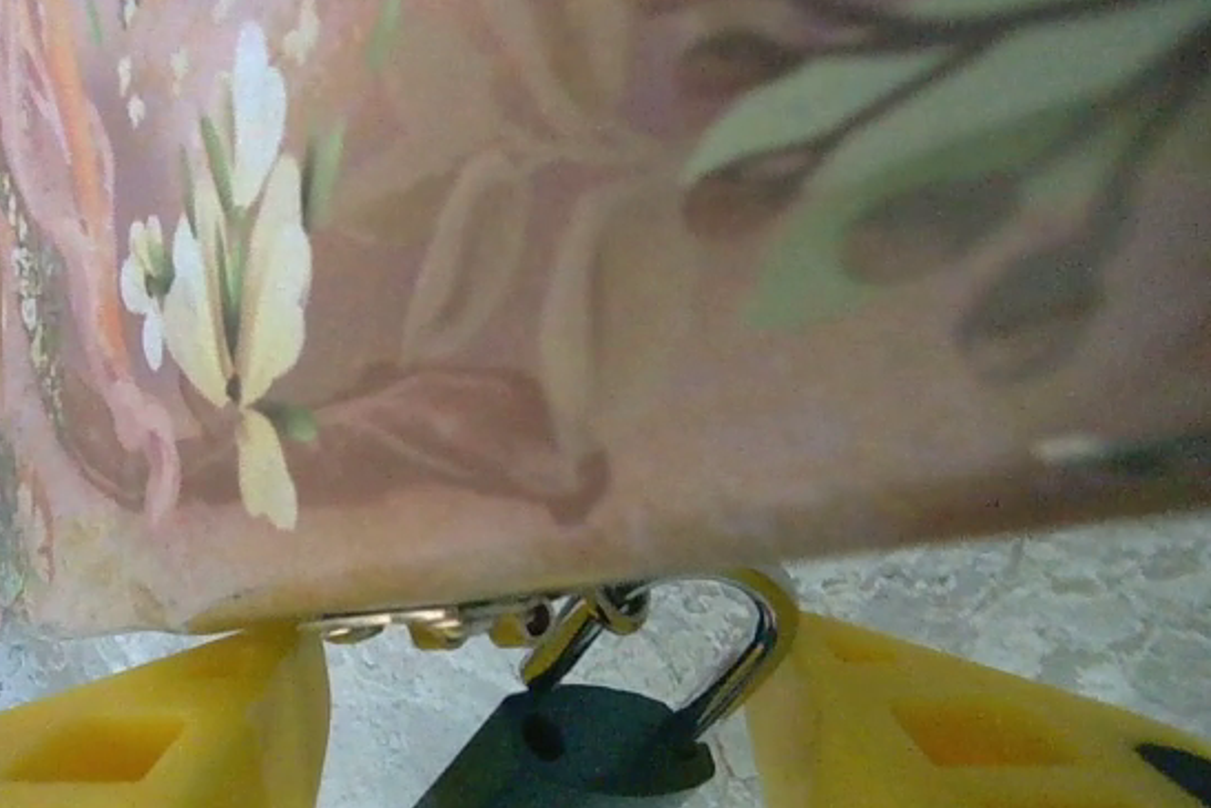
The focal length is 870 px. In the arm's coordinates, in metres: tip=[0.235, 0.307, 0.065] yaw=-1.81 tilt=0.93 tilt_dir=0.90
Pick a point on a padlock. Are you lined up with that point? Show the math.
Padlock: at (572, 773)
Going straight down, the gripper lands at: (800, 549)
Gap right in the image: about 0.011 m (measured parallel to the ground, though from here the point appears left of the landing spot)
Gap up in the image: about -0.006 m
Image right, in the arm's axes = (cos(yaw), sin(yaw)) = (cos(-1.81), sin(-1.81)) = (-0.237, -0.972)
Image up, in the arm's axes = (-sin(yaw), cos(yaw)) = (0.972, -0.237)
Move = gap right * image right + gap up * image up = 0.011 * (-0.237, -0.972) + (-0.006) * (0.972, -0.237) = (-0.008, -0.009) m
Goal = tip + move = (0.235, 0.307) + (-0.008, -0.009) = (0.227, 0.298) m
Length of the move = sqrt((-0.008)^2 + (-0.009)^2) = 0.012 m
Lined up (within 0.02 m)? 0.012 < 0.02, so yes
